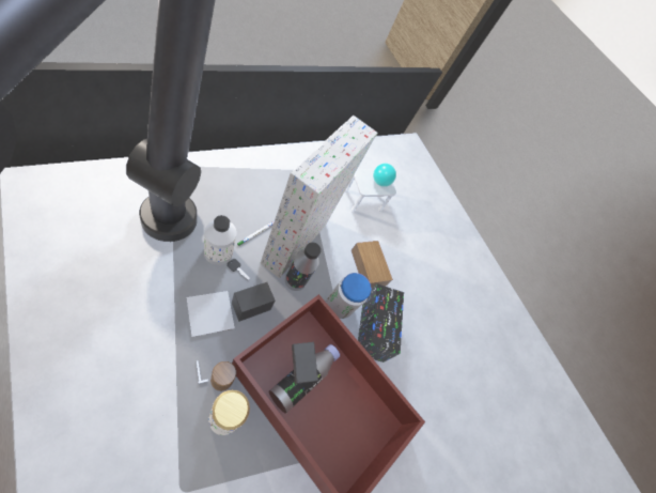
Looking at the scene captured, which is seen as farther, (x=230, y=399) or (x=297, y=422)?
(x=297, y=422)

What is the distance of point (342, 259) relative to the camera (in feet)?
2.846

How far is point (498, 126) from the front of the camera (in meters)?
2.602

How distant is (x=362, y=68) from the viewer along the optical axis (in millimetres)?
950

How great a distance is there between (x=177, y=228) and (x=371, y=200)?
0.495m

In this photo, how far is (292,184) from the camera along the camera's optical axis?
560 mm

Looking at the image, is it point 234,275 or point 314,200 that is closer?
point 314,200

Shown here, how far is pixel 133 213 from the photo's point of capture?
0.763 m

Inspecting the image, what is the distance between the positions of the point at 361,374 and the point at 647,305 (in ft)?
7.475

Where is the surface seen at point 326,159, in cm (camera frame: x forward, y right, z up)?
(57.9, -0.3, 13.7)

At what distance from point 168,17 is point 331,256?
1.812ft

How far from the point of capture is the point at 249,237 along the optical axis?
0.811m

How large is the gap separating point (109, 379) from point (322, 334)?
0.385 metres

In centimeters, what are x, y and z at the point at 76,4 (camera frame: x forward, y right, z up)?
(28.3, -19.6, 18.8)

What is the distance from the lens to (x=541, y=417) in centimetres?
82.4

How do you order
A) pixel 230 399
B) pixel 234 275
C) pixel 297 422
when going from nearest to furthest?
pixel 230 399, pixel 297 422, pixel 234 275

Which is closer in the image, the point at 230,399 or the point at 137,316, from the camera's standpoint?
the point at 230,399

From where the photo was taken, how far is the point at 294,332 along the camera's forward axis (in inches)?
29.24

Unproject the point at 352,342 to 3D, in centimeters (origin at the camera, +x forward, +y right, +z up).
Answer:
(70.4, 4.5, -18.4)

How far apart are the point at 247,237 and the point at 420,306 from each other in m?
0.432

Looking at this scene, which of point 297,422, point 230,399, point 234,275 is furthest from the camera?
point 234,275

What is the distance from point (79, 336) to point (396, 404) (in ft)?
1.898

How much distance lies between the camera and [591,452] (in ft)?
2.690
